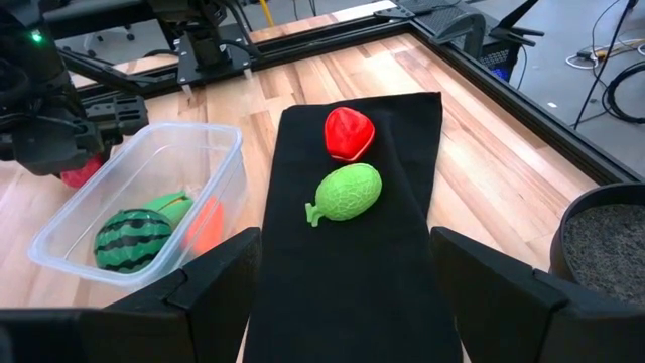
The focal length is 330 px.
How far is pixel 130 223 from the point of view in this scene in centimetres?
25.6

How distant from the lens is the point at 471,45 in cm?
55.0

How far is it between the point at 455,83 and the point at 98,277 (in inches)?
18.95

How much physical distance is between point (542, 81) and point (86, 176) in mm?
2165

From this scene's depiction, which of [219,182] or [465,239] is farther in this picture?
[219,182]

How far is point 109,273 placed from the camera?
0.22 metres

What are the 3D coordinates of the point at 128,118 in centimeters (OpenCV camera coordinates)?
(-22.1, -7.6, 37.6)

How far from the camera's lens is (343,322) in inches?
10.13

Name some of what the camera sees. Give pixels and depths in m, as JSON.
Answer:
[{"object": "red strawberry", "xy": [349, 132], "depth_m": 0.365}]

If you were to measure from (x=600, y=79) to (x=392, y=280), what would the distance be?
2.16 m

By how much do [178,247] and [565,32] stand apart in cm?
279.7

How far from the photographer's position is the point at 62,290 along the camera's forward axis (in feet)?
1.04

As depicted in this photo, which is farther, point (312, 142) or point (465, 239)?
point (312, 142)

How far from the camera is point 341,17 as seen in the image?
67.6 centimetres

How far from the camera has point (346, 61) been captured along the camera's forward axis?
0.56 metres

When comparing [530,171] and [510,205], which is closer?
[510,205]

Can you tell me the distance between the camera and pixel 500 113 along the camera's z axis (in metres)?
0.42

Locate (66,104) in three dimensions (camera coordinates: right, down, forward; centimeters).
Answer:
(-25.3, -7.9, 32.3)
